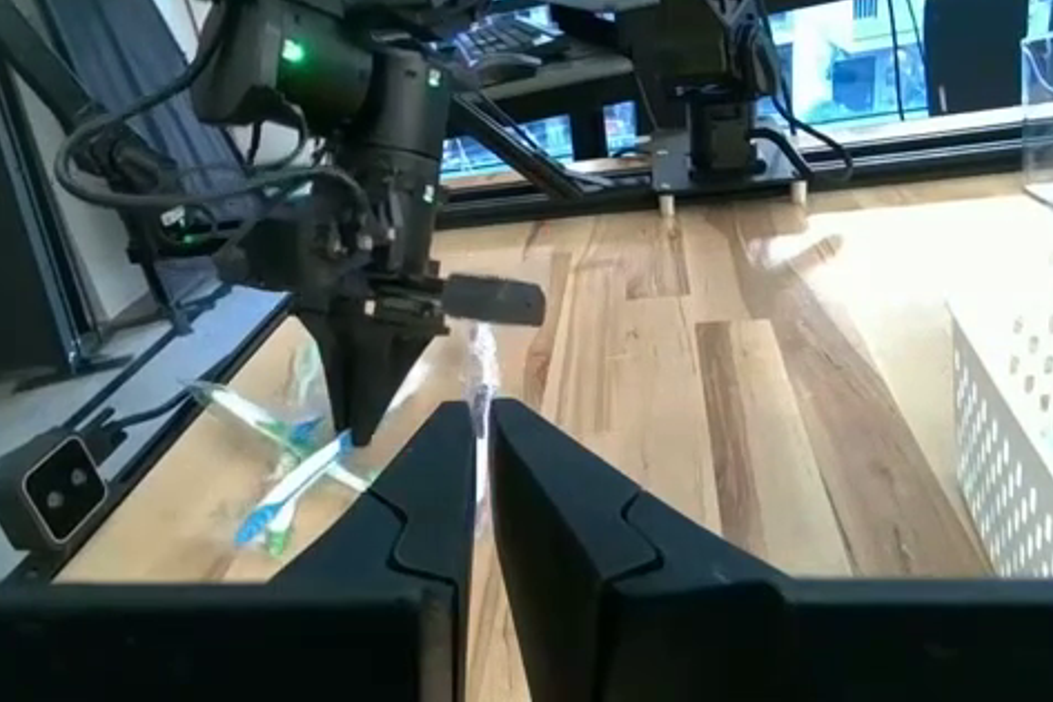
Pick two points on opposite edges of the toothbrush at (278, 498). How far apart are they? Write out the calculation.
True size ≈ 7.6 cm
Opposite edges: (236, 537), (348, 436)
Size in the image = sqrt((348 - 236)^2 + (537 - 436)^2) = 151 px
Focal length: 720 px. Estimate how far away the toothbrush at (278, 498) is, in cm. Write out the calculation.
Distance from the camera = focal length * true size / size in the image = 720 * 7.6 / 151 = 36.2 cm
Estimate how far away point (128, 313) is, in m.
2.95
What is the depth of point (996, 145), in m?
0.57
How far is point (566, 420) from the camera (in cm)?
39.1
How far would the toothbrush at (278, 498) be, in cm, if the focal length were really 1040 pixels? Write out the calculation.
Distance from the camera = focal length * true size / size in the image = 1040 * 7.6 / 151 = 52.3 cm
